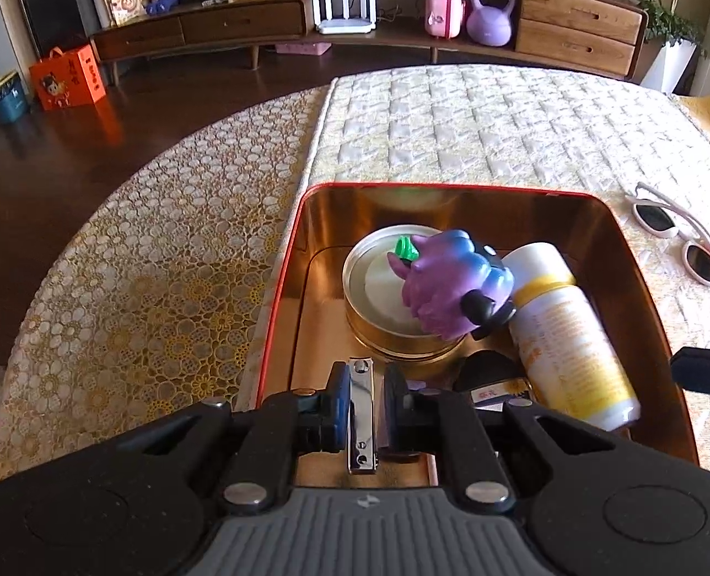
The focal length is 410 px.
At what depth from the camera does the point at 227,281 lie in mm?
273

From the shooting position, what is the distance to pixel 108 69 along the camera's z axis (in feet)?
5.42

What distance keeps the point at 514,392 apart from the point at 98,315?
275mm

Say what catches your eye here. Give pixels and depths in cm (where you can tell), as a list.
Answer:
- purple toy [454, 287]: 16.6 cm
- silver nail clipper [361, 424]
- round gold tin [371, 292]: 20.2 cm
- white-and-yellow spray can [570, 336]: 17.2 cm
- red tin box [279, 303]: 17.6 cm

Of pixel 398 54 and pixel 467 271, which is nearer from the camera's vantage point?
pixel 467 271

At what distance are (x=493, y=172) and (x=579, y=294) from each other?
0.576ft

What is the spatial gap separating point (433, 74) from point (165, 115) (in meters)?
1.38

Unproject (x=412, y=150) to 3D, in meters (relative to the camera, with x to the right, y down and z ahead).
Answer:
(0.050, -0.122, 0.349)

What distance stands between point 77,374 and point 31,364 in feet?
0.17

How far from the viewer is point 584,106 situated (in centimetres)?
40.9

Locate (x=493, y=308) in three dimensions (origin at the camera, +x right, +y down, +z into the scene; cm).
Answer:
(5.7, 0.9, 16.4)

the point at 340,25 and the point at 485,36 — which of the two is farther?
the point at 340,25

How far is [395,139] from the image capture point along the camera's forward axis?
36.1 centimetres

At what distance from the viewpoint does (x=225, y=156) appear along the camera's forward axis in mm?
367

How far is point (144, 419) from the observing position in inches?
8.30

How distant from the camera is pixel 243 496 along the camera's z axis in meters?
0.06

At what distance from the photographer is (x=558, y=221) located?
0.23 meters

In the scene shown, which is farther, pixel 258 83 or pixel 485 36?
pixel 258 83
